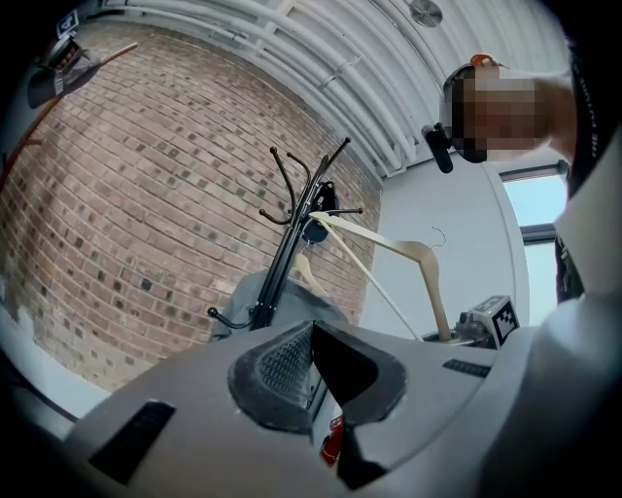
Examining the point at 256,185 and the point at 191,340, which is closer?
the point at 191,340

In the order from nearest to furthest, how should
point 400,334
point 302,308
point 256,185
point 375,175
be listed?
point 302,308 → point 256,185 → point 400,334 → point 375,175

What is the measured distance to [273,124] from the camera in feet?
2.430

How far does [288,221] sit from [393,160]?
1.302m

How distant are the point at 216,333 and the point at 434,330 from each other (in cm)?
121.3

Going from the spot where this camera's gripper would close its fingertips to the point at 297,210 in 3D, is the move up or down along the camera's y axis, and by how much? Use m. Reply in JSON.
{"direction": "up", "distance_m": 0.180}

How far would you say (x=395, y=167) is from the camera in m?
1.212

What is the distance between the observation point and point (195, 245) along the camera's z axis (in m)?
0.502

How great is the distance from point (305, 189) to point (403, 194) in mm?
1285

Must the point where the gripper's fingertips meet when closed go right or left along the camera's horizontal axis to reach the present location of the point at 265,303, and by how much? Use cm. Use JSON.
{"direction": "left", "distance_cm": 13.4}

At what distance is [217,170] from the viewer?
0.559m

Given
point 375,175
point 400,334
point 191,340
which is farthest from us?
point 375,175

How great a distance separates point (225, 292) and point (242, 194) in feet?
1.480

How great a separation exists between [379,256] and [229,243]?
116.9 cm

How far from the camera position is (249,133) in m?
0.650

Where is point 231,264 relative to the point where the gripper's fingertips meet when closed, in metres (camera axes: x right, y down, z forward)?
(-0.353, 0.014, 0.477)

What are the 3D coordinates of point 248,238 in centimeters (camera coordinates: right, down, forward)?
(-28.9, -4.4, 63.9)

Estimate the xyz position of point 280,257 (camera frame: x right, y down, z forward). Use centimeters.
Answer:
(-9.1, 2.6, 42.0)

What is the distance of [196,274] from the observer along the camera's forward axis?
1.630ft

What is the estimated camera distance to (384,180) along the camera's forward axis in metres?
1.558

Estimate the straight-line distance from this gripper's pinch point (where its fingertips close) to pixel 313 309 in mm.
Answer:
312

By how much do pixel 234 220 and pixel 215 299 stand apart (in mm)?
351

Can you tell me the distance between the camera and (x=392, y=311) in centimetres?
97.7

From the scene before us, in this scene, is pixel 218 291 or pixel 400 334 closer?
pixel 218 291

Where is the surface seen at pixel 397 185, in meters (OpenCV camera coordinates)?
(0.936, -0.694, 1.405)

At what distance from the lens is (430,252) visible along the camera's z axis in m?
0.247

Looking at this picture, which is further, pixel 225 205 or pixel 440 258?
pixel 440 258
